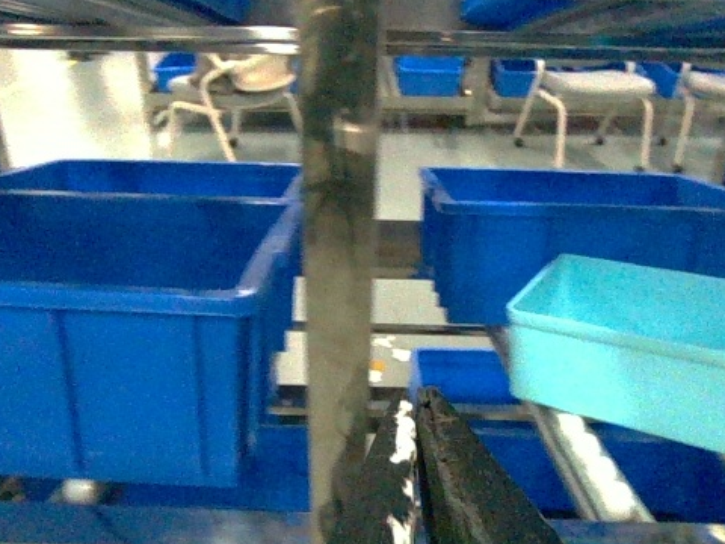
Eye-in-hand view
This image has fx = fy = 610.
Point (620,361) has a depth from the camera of 0.575 m.
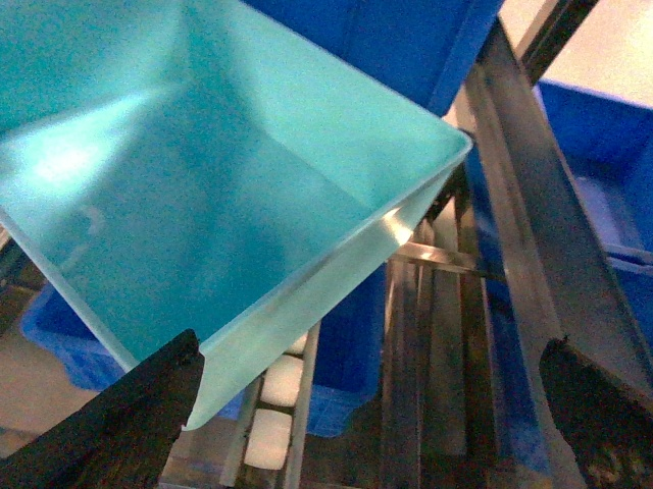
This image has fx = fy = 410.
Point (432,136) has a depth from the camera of 0.274 m.
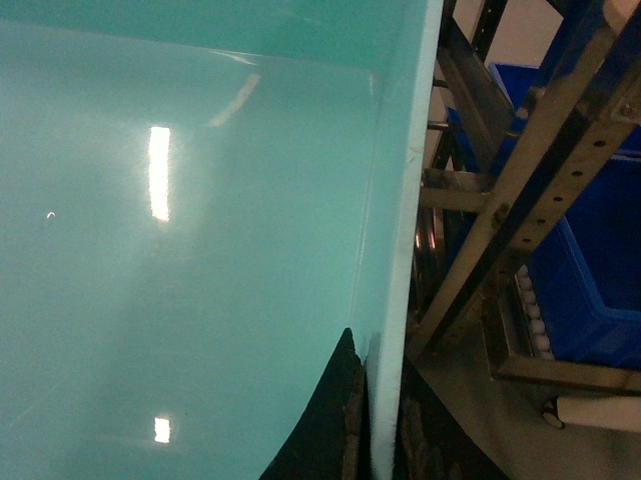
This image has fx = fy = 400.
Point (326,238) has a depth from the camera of 0.180 m.
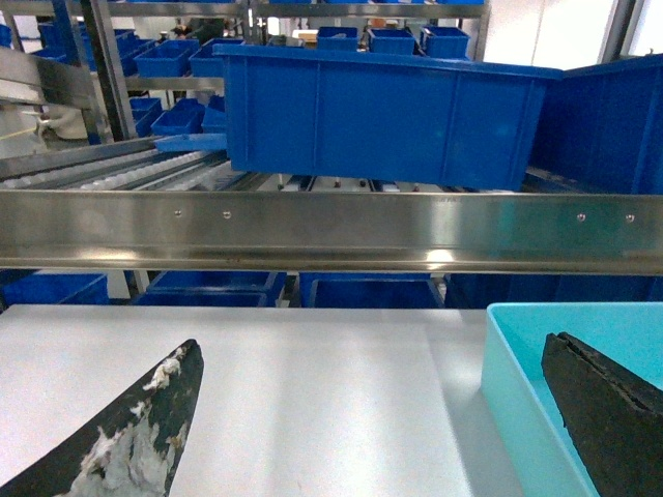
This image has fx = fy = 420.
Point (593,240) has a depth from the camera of 0.496 m.
